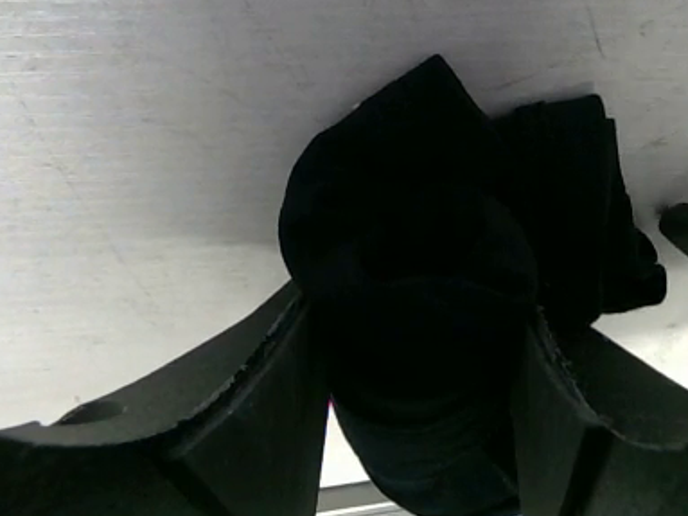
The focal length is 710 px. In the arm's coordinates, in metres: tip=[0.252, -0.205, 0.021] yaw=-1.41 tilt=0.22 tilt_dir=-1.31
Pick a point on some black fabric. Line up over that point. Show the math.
Black fabric: at (439, 220)
Going straight down, the gripper lands at: (425, 272)
Offset right in the image ≈ 0.002 m
Offset up in the image ≈ 0.028 m
Image right, in the arm's axes = (cos(yaw), sin(yaw)) = (cos(-1.41), sin(-1.41)) = (0.160, -0.987)
Image up, in the arm's axes = (-sin(yaw), cos(yaw)) = (0.987, 0.160)
Move = offset right × image right + offset up × image up = 0.002 × (0.160, -0.987) + 0.028 × (0.987, 0.160) = (0.028, 0.003) m
Goal = tip + move = (0.252, -0.205) + (0.028, 0.003) = (0.280, -0.202) m
Distance to move = √(0.028² + 0.003²) = 0.028 m
Lined up to begin with (within 0.02 m)? 0.028 ≥ 0.02, so no
